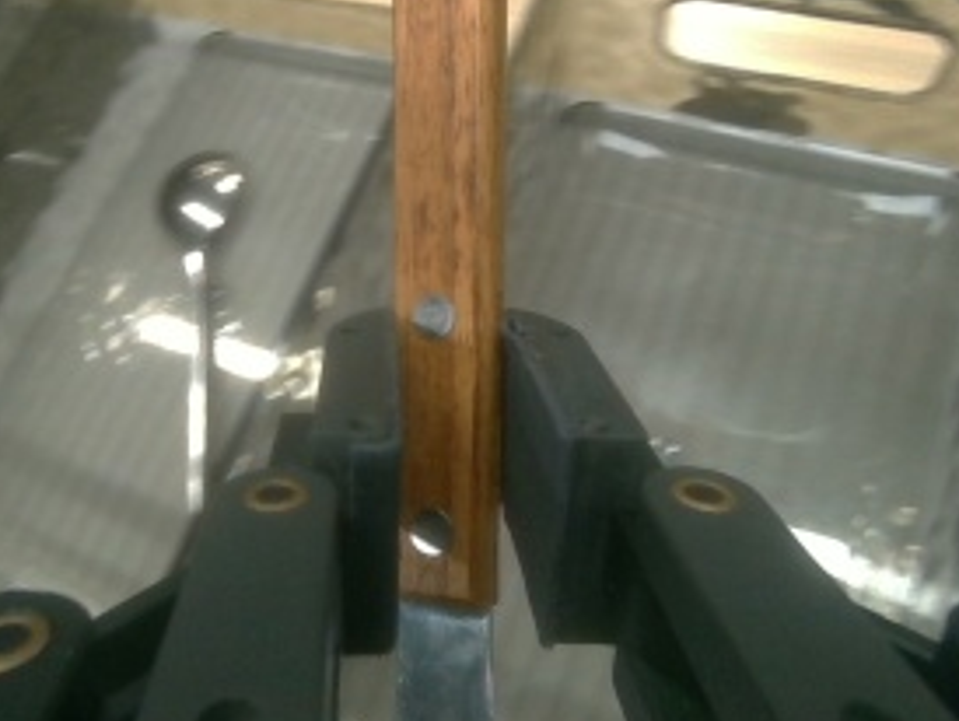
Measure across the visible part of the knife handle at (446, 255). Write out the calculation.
Real span ≈ 1.2 cm
Edges: (397, 255), (502, 255)
Span in the image = 502 - 397 = 105 px
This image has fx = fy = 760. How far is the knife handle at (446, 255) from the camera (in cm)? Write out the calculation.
Distance from the camera = focal length * real span / span in the image = 760 * 1.2 / 105 = 8.7 cm
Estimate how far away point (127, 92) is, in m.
0.345
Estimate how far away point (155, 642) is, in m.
0.064
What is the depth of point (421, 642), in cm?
8.6
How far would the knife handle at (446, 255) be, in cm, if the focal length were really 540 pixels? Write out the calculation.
Distance from the camera = focal length * real span / span in the image = 540 * 1.2 / 105 = 6.2 cm
